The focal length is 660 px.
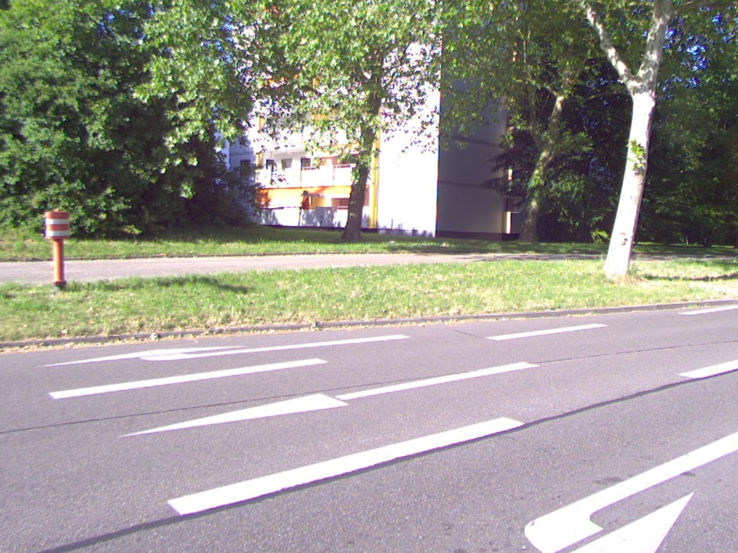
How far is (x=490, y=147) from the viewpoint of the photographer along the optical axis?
4226cm

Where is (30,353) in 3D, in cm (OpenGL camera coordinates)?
(-399, -87, -792)

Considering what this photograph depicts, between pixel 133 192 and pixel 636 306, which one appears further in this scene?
pixel 133 192

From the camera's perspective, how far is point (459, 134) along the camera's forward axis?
3995 centimetres

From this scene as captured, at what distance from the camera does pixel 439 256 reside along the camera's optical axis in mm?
18654

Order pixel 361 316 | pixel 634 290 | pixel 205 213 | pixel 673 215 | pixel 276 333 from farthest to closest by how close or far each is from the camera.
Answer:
pixel 673 215 > pixel 205 213 > pixel 634 290 > pixel 361 316 > pixel 276 333

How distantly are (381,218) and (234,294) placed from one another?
31681 mm

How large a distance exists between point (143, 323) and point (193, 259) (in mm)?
6626

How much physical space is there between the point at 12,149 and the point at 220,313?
375 inches

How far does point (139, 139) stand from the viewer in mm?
17967

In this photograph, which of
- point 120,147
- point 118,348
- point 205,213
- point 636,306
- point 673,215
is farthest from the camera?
point 673,215

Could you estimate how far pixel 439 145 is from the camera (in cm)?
3875

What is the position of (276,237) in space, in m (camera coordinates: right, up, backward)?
(-2.96, 1.21, -21.26)

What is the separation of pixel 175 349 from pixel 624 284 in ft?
36.3

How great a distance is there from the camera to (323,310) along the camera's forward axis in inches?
421

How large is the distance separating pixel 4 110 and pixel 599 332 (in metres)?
15.5

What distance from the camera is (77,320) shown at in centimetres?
904

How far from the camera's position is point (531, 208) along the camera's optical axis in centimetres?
2978

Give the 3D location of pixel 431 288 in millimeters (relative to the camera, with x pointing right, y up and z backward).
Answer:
(1251, -223, -13071)

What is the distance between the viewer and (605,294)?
13.9 meters

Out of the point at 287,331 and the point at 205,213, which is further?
the point at 205,213

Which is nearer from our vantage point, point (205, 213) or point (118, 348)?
point (118, 348)

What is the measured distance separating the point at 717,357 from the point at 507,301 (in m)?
4.58
